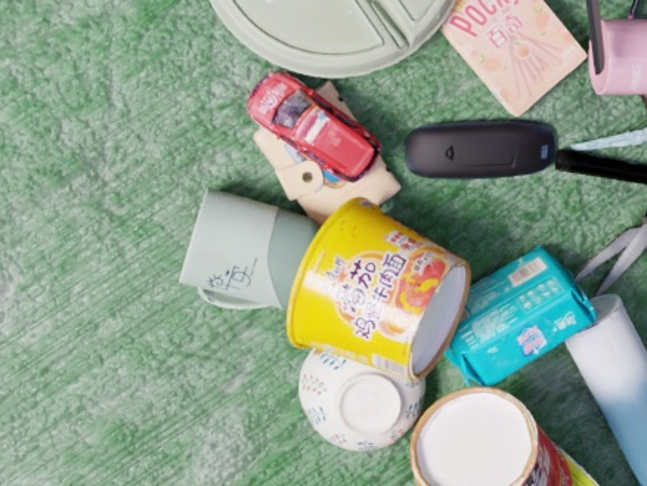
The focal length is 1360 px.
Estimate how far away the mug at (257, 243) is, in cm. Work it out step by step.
Opposite edges: (190, 235), (297, 271)
Physical span ≈ 9.5 cm
Span in pixels = √((297 − 190)² + (271 − 235)²) = 113 px
Depth = focal length × physical span / span in pixels = 1360 × 9.5 / 113 = 114.3 cm
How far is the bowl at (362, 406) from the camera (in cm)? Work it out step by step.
Opposite edges: (298, 377), (419, 414)
Physical span ≈ 11.1 cm
Span in pixels = √((419 − 298)² + (414 − 377)²) = 127 px
Depth = focal length × physical span / span in pixels = 1360 × 11.1 / 127 = 118.9 cm
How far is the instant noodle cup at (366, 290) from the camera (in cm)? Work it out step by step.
Opposite edges: (301, 259), (452, 335)
Physical span ≈ 14.1 cm
Span in pixels = √((452 − 301)² + (335 − 259)²) = 169 px
Depth = focal length × physical span / span in pixels = 1360 × 14.1 / 169 = 113.5 cm
